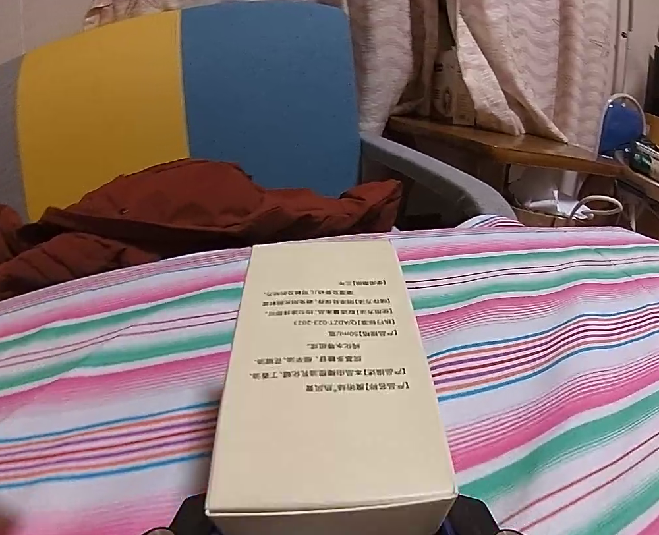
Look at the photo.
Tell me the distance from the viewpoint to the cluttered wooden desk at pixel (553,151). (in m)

The cluttered wooden desk at pixel (553,151) sits about 0.865 meters away.

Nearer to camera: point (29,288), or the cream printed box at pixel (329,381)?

Pretty sure it's the cream printed box at pixel (329,381).

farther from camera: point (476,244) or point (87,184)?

Point (87,184).

